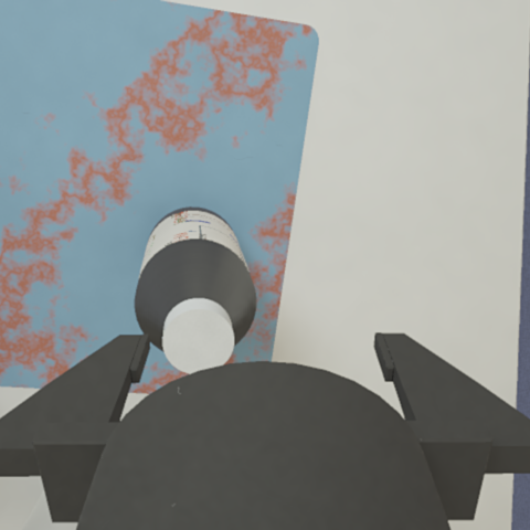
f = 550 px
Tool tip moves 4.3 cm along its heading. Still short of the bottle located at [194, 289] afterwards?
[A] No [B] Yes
[B] Yes
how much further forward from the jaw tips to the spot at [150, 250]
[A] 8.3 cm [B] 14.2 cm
[B] 14.2 cm
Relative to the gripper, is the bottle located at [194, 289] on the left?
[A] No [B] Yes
[B] Yes
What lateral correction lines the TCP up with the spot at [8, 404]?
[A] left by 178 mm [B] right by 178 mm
[A] left by 178 mm
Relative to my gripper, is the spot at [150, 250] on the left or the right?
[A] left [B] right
[A] left
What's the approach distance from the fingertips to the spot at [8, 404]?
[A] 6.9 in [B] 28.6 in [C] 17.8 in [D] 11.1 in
[A] 6.9 in
